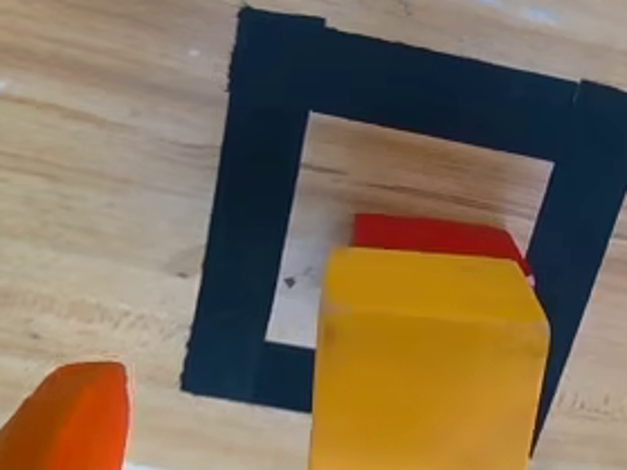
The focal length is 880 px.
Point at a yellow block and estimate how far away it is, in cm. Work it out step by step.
Position in the image: (428, 374)
Opposite edges: (315, 371), (537, 387)
Size in pixels = sqrt((537 - 315)**2 + (387 - 371)**2) = 223 px
Real size ~ 4.0 cm
Distance from the camera = focal length * real size / size in pixels = 880 * 4.0 / 223 = 15.8 cm
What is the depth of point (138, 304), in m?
0.237
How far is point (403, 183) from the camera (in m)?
0.222
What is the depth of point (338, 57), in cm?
21.1
